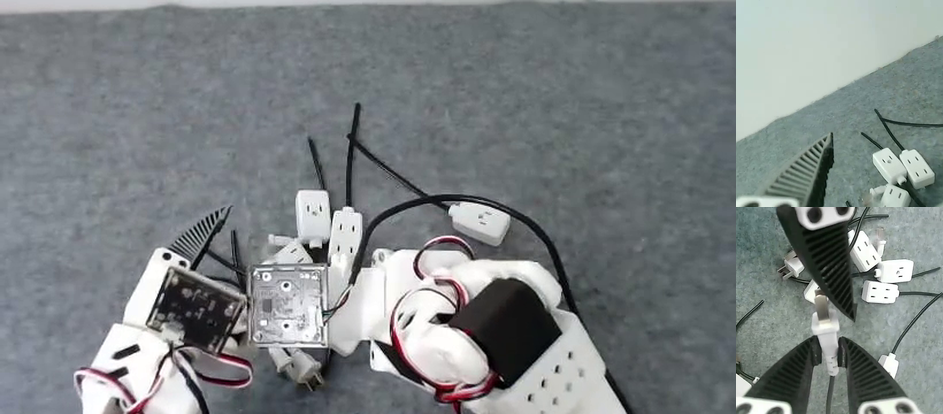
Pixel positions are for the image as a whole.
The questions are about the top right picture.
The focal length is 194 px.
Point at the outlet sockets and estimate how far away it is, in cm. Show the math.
Position in the image: (889, 165)
Opposite edges: (878, 150), (897, 177)
Span in the image = √((897 − 878)² + (177 − 150)²) = 33 px
Actual span ≈ 4.7 cm
Distance = focal length × actual span / span in the image = 194 × 4.7 / 33 = 27.6 cm
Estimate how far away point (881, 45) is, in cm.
51.6
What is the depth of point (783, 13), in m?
0.397
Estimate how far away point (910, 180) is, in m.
0.269
